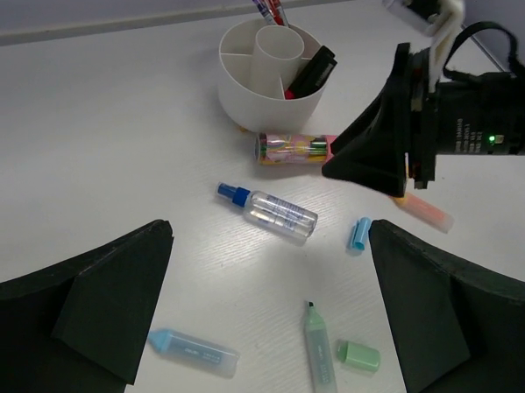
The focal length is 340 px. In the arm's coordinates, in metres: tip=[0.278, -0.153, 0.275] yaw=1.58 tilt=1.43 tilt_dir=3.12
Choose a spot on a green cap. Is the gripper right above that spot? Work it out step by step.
Green cap: pixel (359, 356)
Where the gripper would land: (229, 324)
Offset right in the image ≈ 0.143 m
Offset up in the image ≈ -0.031 m
Image right, in the arm's axes = (cos(yaw), sin(yaw)) = (cos(1.58), sin(1.58)) = (-0.009, 1.000)
Image up, in the arm's axes = (-sin(yaw), cos(yaw)) = (-1.000, -0.009)
Move = offset right * image right + offset up * image up = 0.143 * (-0.009, 1.000) + (-0.031) * (-1.000, -0.009) = (0.030, 0.143) m
Goal = tip + move = (0.278, -0.153) + (0.030, 0.143) = (0.308, -0.010) m
Distance to move = sqrt(0.030^2 + 0.143^2) = 0.146 m
Lined up (within 0.02 m)? 0.146 >= 0.02, so no
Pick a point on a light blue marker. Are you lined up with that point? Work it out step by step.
Light blue marker: pixel (216, 359)
Where the gripper would land: (229, 324)
Offset right in the image ≈ -0.010 m
Offset up in the image ≈ -0.035 m
Image right, in the arm's axes = (cos(yaw), sin(yaw)) = (cos(1.58), sin(1.58)) = (-0.009, 1.000)
Image up, in the arm's axes = (-sin(yaw), cos(yaw)) = (-1.000, -0.009)
Move = offset right * image right + offset up * image up = -0.010 * (-0.009, 1.000) + (-0.035) * (-1.000, -0.009) = (0.035, -0.010) m
Goal = tip + move = (0.278, -0.153) + (0.035, -0.010) = (0.313, -0.163) m
Distance to move = sqrt(0.035^2 + (-0.010)^2) = 0.036 m
Lined up (within 0.02 m)? 0.036 >= 0.02, so no
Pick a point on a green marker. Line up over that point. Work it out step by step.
Green marker: pixel (314, 327)
Where the gripper would land: (229, 324)
Offset right in the image ≈ 0.093 m
Offset up in the image ≈ -0.003 m
Image right, in the arm's axes = (cos(yaw), sin(yaw)) = (cos(1.58), sin(1.58)) = (-0.009, 1.000)
Image up, in the arm's axes = (-sin(yaw), cos(yaw)) = (-1.000, -0.009)
Move = offset right * image right + offset up * image up = 0.093 * (-0.009, 1.000) + (-0.003) * (-1.000, -0.009) = (0.002, 0.093) m
Goal = tip + move = (0.278, -0.153) + (0.002, 0.093) = (0.280, -0.060) m
Distance to move = sqrt(0.002^2 + 0.093^2) = 0.093 m
Already lined up (within 0.02 m)? 0.093 >= 0.02, so no
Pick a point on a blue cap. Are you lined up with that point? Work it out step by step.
Blue cap: pixel (238, 194)
Where the gripper would land: (229, 324)
Offset right in the image ≈ -0.001 m
Offset up in the image ≈ 0.145 m
Image right, in the arm's axes = (cos(yaw), sin(yaw)) = (cos(1.58), sin(1.58)) = (-0.009, 1.000)
Image up, in the arm's axes = (-sin(yaw), cos(yaw)) = (-1.000, -0.009)
Move = offset right * image right + offset up * image up = -0.001 * (-0.009, 1.000) + 0.145 * (-1.000, -0.009) = (-0.145, -0.002) m
Goal = tip + move = (0.278, -0.153) + (-0.145, -0.002) = (0.133, -0.155) m
Distance to move = sqrt((-0.145)^2 + (-0.002)^2) = 0.145 m
Lined up (within 0.02 m)? 0.145 >= 0.02, so no
